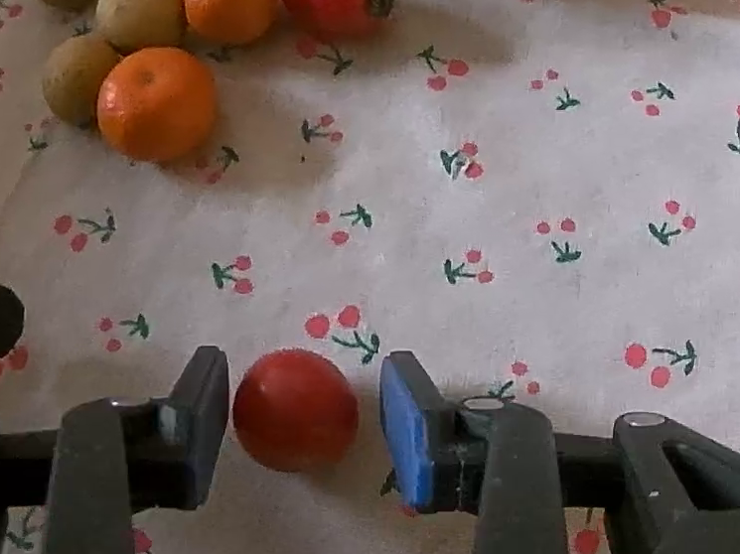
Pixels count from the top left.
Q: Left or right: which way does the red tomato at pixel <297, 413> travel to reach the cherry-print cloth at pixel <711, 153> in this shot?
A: Right
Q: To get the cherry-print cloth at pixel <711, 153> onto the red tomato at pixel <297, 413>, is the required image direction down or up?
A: Down
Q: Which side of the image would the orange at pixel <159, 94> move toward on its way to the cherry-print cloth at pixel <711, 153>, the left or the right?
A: Right
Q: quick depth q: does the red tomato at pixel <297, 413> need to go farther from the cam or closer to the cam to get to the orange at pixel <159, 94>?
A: Farther
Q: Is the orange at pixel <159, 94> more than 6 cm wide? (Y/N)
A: N
